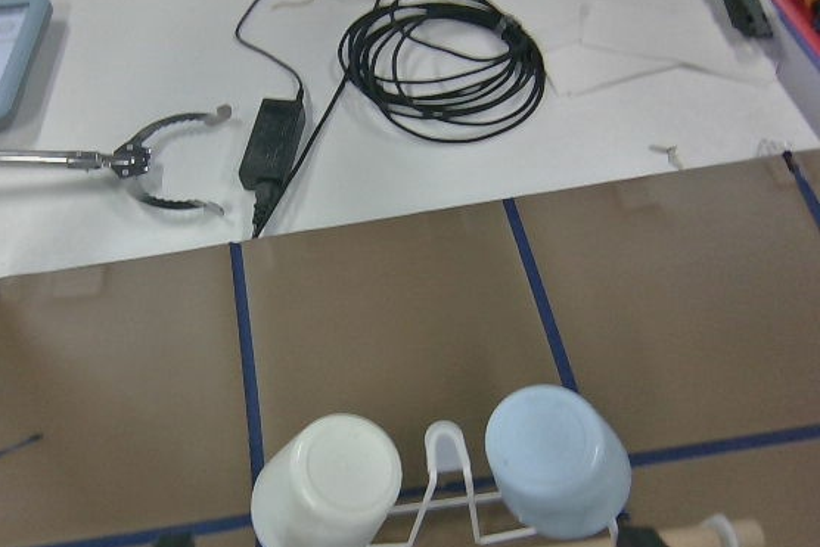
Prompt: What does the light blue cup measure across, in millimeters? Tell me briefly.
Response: Looks like 90 millimetres.

